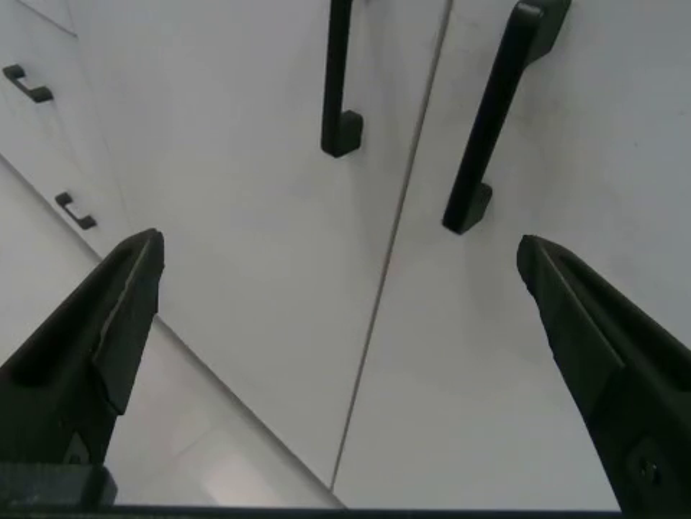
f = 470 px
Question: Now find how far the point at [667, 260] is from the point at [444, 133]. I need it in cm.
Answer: 10.7 cm

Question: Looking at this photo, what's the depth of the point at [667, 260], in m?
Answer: 0.196 m

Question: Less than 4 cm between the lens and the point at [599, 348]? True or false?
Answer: false

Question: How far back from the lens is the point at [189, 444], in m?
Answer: 0.722 m

